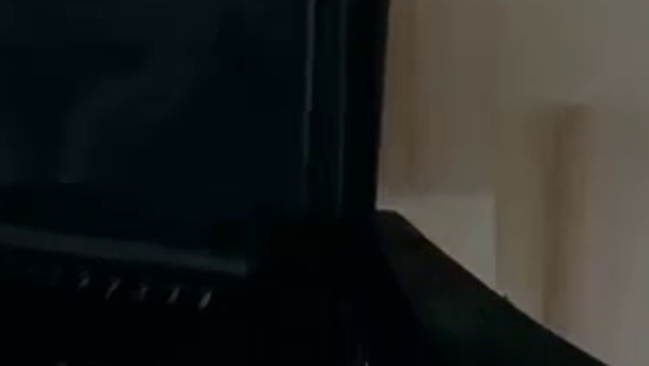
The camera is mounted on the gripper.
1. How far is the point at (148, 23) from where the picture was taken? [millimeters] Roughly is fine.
197 millimeters
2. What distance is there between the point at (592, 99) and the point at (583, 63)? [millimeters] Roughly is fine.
10 millimeters
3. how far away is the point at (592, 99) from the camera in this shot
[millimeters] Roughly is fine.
200 millimeters
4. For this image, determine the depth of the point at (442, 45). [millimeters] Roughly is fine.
207 millimeters
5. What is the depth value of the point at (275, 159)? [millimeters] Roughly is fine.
205 millimeters
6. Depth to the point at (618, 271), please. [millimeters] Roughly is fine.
208 millimeters
